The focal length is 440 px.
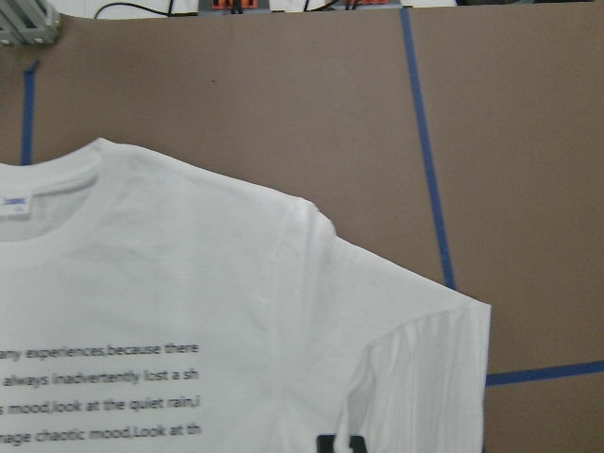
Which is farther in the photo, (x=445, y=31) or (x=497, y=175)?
(x=445, y=31)

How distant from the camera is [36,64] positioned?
0.45 metres

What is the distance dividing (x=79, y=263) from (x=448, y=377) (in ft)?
1.16

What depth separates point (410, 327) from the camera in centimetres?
39.9

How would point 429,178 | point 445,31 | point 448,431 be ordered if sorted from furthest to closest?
point 445,31
point 429,178
point 448,431

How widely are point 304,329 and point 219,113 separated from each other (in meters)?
0.23

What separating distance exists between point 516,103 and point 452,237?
0.17 metres

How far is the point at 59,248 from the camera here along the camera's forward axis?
408 mm

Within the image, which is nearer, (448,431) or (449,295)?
(448,431)

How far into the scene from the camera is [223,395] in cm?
38.5

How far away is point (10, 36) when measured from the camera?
43.2 centimetres

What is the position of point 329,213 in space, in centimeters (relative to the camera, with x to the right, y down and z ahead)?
(2.6, -1.1, 43.1)

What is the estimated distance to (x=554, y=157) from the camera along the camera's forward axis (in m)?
0.46

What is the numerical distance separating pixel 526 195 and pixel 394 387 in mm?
236

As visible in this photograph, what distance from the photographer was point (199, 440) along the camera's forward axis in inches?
14.66

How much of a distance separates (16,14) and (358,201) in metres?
0.37

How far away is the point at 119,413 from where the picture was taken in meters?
0.38

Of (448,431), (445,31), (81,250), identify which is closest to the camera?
(448,431)

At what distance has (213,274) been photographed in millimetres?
410

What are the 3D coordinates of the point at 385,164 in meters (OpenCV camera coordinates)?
(0.084, -0.062, 0.446)

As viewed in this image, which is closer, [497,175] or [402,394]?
[402,394]

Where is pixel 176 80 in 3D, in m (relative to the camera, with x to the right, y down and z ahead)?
(-0.132, -0.150, 0.454)

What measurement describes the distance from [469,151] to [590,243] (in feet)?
0.50
